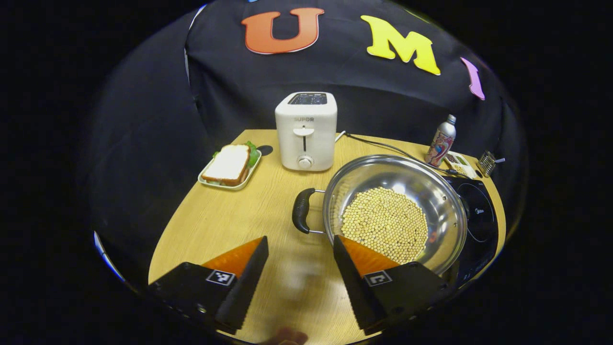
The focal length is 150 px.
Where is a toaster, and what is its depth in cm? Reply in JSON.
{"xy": [305, 113], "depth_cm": 24.6}
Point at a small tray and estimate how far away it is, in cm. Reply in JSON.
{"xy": [216, 185], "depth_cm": 29.7}
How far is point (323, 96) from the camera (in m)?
0.35
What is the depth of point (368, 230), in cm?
23.0
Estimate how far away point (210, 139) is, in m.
0.60
